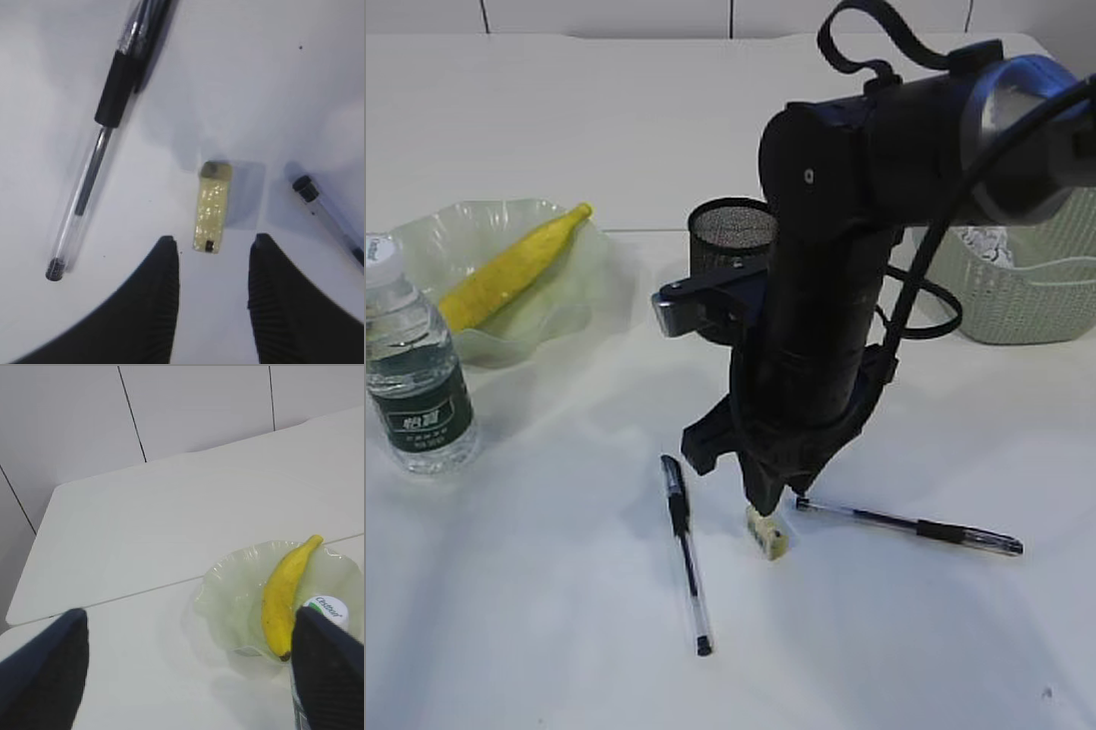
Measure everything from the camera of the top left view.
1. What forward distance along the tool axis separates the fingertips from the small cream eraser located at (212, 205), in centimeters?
2.6
